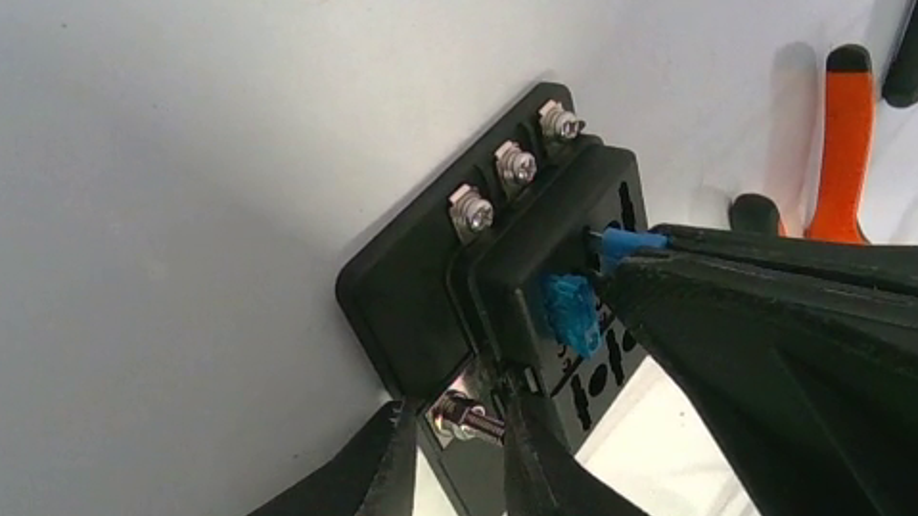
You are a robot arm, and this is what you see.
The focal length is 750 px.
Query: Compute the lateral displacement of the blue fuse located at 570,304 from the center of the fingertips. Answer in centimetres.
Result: right by 2.8 centimetres
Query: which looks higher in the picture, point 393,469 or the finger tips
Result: the finger tips
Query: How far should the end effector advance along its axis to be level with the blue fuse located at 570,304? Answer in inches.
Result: 0.5 inches
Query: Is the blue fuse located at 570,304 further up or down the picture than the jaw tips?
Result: up
